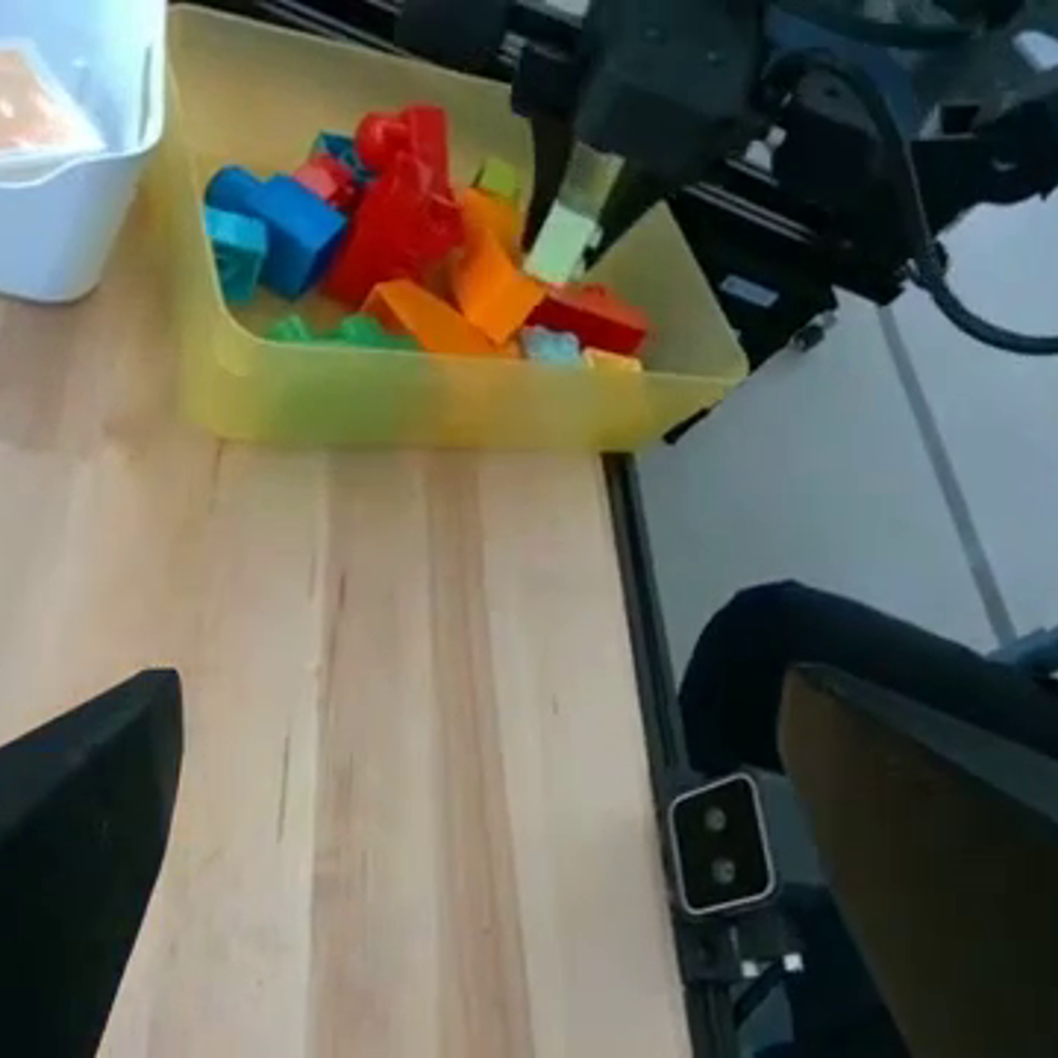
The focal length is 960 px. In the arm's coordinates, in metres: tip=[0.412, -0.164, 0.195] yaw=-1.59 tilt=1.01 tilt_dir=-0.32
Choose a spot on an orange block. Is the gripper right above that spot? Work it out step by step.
Orange block: at (495, 292)
Going straight down, the gripper lands at: (125, 980)
Offset right in the picture ~ 0.110 m
Offset up in the picture ~ 0.282 m
Picture right, in the arm's axes = (cos(yaw), sin(yaw)) = (cos(-1.59), sin(-1.59)) = (-0.019, -1.000)
Picture up, in the arm's axes = (-sin(yaw), cos(yaw)) = (1.000, -0.019)
Move = offset right * picture right + offset up * picture up = 0.110 * (-0.019, -1.000) + 0.282 * (1.000, -0.019) = (0.280, -0.115) m
Goal = tip + move = (0.412, -0.164) + (0.280, -0.115) = (0.692, -0.279) m
Length of the move = sqrt(0.280**2 + (-0.115)**2) = 0.303 m
Lined up (within 0.02 m)? 0.303 >= 0.02, so no
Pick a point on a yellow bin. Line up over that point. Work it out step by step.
Yellow bin: at (271, 86)
Going straight down, the gripper lands at: (125, 980)
Offset right in the picture ~ 0.000 m
Offset up in the picture ~ 0.380 m
Picture right, in the arm's axes = (cos(yaw), sin(yaw)) = (cos(-1.59), sin(-1.59)) = (-0.019, -1.000)
Picture up, in the arm's axes = (-sin(yaw), cos(yaw)) = (1.000, -0.019)
Move = offset right * picture right + offset up * picture up = 0.000 * (-0.019, -1.000) + 0.380 * (1.000, -0.019) = (0.380, -0.007) m
Goal = tip + move = (0.412, -0.164) + (0.380, -0.007) = (0.792, -0.171) m
Length of the move = sqrt(0.380**2 + (-0.007)**2) = 0.380 m
Lined up before moving (within 0.02 m)? 0.380 >= 0.02, so no
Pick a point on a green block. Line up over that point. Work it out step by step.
Green block: at (495, 180)
Going straight down, the gripper lands at: (125, 980)
Offset right in the picture ~ 0.123 m
Offset up in the picture ~ 0.385 m
Picture right, in the arm's axes = (cos(yaw), sin(yaw)) = (cos(-1.59), sin(-1.59)) = (-0.019, -1.000)
Picture up, in the arm's axes = (-sin(yaw), cos(yaw)) = (1.000, -0.019)
Move = offset right * picture right + offset up * picture up = 0.123 * (-0.019, -1.000) + 0.385 * (1.000, -0.019) = (0.383, -0.130) m
Goal = tip + move = (0.412, -0.164) + (0.383, -0.130) = (0.795, -0.294) m
Length of the move = sqrt(0.383**2 + (-0.130)**2) = 0.404 m
Lined up before moving (within 0.02 m)? 0.404 >= 0.02, so no
